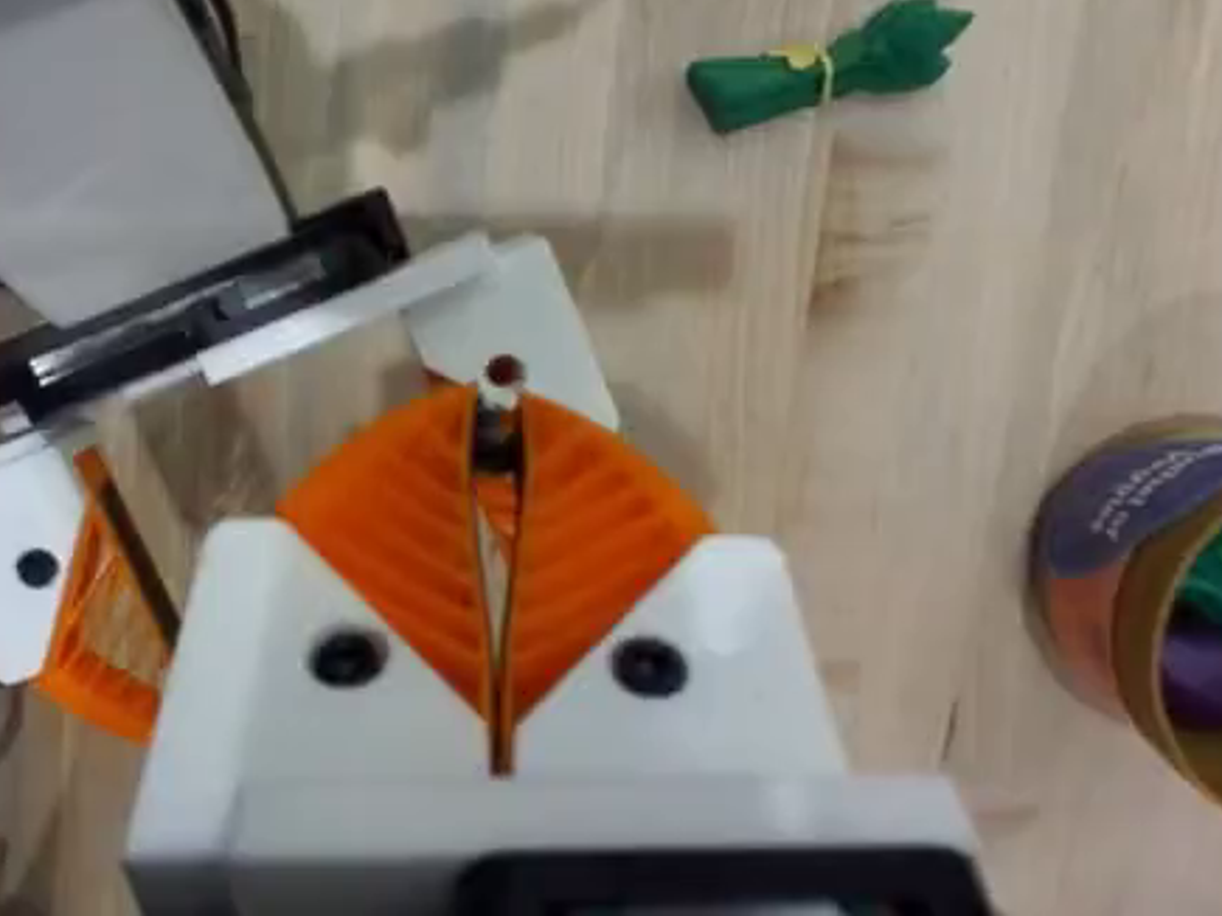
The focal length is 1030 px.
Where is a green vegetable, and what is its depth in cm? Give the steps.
Pixel: (835, 66)
Edges: (699, 108), (970, 24)
Span in the image = √((970 - 699)² + (108 - 24)²) = 284 px
Real span ≈ 10.3 cm
Distance = focal length × real span / span in the image = 1030 × 10.3 / 284 = 37.4 cm
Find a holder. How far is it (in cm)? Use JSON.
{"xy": [1139, 568], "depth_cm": 36.3}
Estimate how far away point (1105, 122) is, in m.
0.419
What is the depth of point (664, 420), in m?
0.436
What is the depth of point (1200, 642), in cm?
41.2
